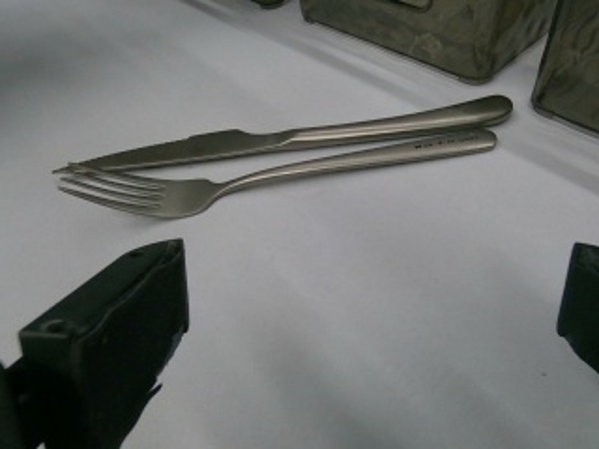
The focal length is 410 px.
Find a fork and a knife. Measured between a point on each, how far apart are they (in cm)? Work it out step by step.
Fork: pixel (150, 197), depth ≈ 19.4 cm
Knife: pixel (482, 113), depth ≈ 19.3 cm
Difference across the image ≈ 16.3 cm
Depth difference = 19.4 - 19.3 = 0.1 cm
Distance = √(difference across the image² + depth difference²) = √(16.3² + 0.1²) = 16.3 cm
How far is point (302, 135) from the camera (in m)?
0.201
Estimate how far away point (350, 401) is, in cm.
12.5
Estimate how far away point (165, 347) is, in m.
0.077
